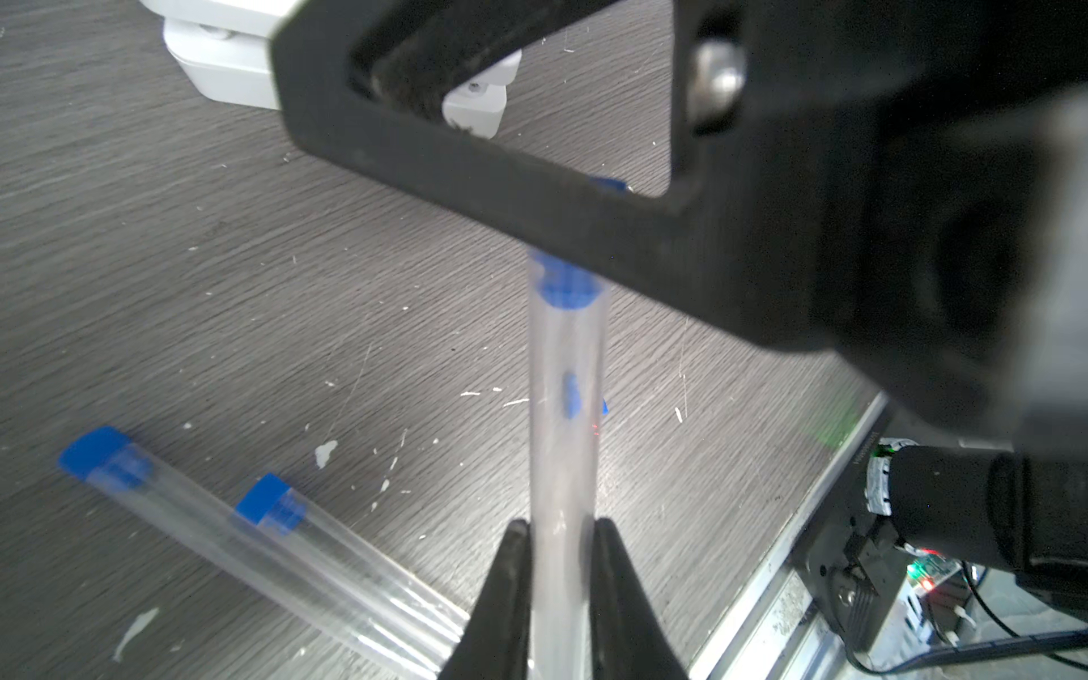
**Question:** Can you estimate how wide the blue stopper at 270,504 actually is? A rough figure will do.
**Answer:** about 0.02 meters

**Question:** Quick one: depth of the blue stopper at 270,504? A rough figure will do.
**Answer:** about 0.15 meters

